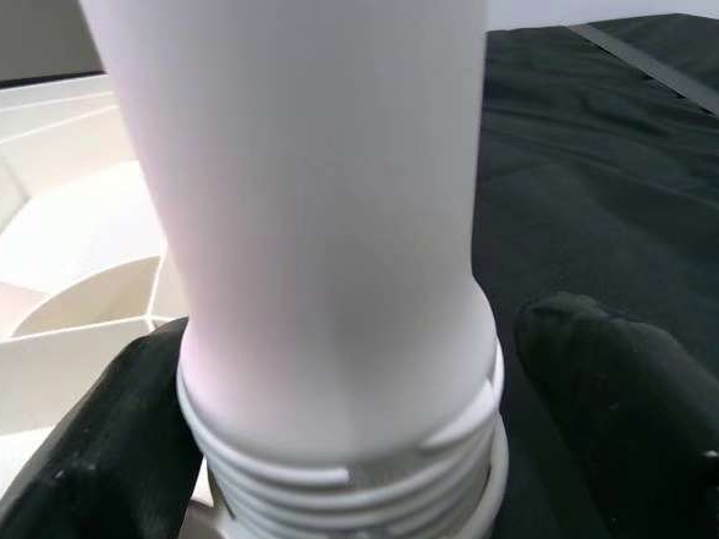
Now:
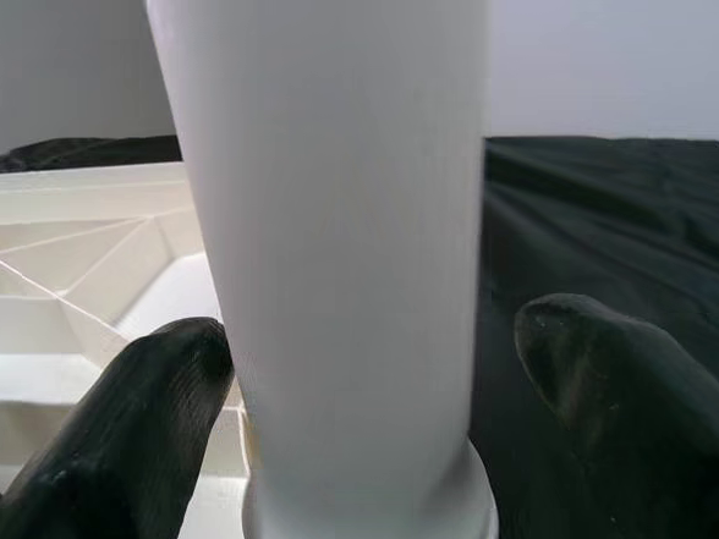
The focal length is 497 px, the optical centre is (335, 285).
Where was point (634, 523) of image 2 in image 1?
on the gripper
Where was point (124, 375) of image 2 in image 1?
on the gripper
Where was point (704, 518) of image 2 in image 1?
on the gripper
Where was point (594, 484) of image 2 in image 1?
on the gripper
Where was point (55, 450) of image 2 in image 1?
on the gripper
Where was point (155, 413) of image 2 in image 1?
on the gripper
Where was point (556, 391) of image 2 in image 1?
on the gripper
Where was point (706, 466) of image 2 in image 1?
on the gripper
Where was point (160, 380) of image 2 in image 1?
on the gripper
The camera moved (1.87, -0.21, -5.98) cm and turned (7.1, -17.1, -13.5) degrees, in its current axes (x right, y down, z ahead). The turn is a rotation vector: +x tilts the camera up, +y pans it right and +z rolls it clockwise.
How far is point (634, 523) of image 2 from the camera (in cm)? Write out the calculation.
Match in image 1: it moves with the camera, so can't triangulate
Depth ≈ 6.5 cm
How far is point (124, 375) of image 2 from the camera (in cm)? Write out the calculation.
Match in image 1: it moves with the camera, so can't triangulate
Depth ≈ 7.0 cm
